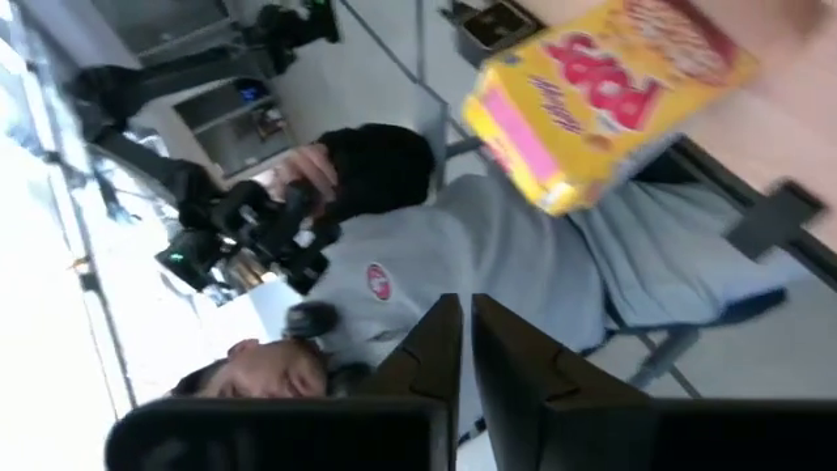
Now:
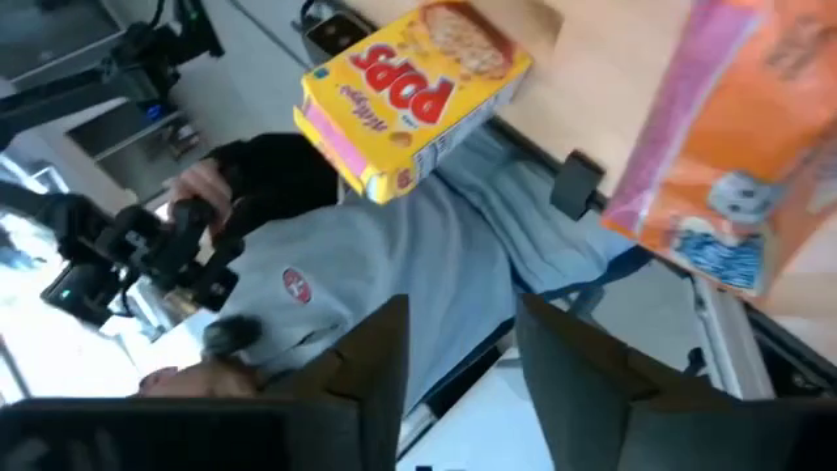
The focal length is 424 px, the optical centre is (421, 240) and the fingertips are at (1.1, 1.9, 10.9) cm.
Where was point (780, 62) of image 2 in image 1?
out of view
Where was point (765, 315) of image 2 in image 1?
out of view
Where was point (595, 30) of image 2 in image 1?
out of view
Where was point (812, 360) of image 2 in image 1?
out of view
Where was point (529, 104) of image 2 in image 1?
[736, 119]
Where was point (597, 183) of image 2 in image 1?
[804, 220]
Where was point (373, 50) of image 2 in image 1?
[570, 38]
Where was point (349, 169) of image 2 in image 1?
[532, 172]
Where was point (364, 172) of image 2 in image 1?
[550, 176]
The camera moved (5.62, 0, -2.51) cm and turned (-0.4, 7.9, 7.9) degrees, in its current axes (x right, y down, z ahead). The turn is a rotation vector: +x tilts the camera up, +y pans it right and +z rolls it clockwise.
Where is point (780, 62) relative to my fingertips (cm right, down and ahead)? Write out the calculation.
In image 1: out of view, so can't triangulate
Estimated depth ≈ 5.8 cm
Right of the camera = (x - centre x) * depth / focal length = (780 - 421) * 5.8 / 424 = 4.9 cm
Down from the camera = (y - centre y) * depth / focal length = (62 - 240) * 5.8 / 424 = -2.4 cm
From the fingertips = (right, down, depth) - fingertips = (4.9, -2.4, 5.8) - (1.1, 1.9, 10.9) = (3.8, -4.3, -5.1) cm
Between the fingers? no
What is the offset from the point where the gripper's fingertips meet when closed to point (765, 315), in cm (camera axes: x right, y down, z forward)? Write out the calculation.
In image 1: out of view, so can't triangulate
Estimated depth ≈ 24.1 cm
Right of the camera ≈ 19.8 cm
Down from the camera ≈ 4.3 cm
From the fingertips = (right, down, depth) - fingertips = (19.8, 4.3, 24.1) - (1.1, 1.9, 10.9) = (18.7, 2.4, 13.2) cm
Between the fingers? no
